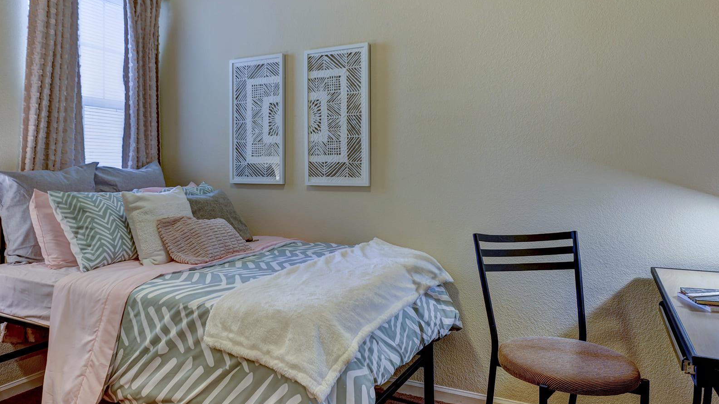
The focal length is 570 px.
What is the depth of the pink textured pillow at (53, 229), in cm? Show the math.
Opposite edges: (34, 188), (67, 267)
Physical span ≈ 38.9 cm
Apparent span = √((67 − 34)² + (267 − 188)²) = 86 px
Distance = focal length × physical span / apparent span = 570 × 38.9 / 86 = 257.8 cm
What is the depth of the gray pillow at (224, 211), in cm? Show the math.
Opposite edges: (188, 200), (248, 228)
Physical span ≈ 36.5 cm
Apparent span = √((248 − 188)² + (228 − 200)²) = 66 px
Distance = focal length × physical span / apparent span = 570 × 36.5 / 66 = 315.2 cm
